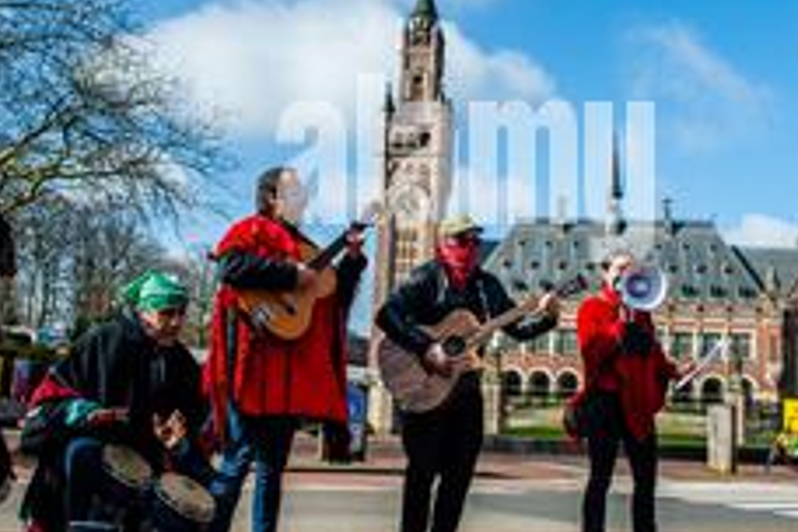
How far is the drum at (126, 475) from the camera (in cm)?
455.9
